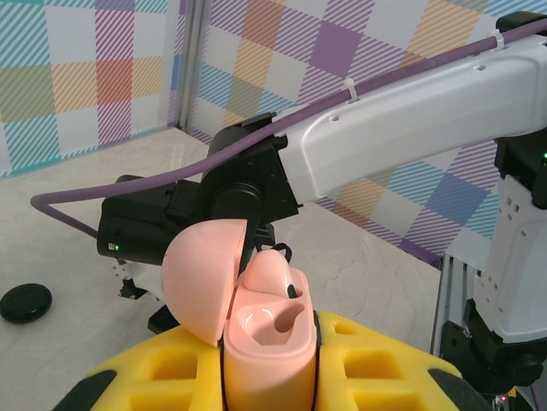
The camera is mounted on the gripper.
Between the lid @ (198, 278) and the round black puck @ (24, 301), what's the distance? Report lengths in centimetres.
41 centimetres.
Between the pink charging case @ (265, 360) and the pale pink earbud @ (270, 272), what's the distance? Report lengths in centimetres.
3 centimetres.
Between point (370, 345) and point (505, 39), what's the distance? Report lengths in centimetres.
24 centimetres.
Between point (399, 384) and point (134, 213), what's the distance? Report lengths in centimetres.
24 centimetres.
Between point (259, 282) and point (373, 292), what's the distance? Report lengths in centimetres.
53 centimetres.
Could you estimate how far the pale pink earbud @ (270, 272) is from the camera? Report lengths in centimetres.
9 centimetres.
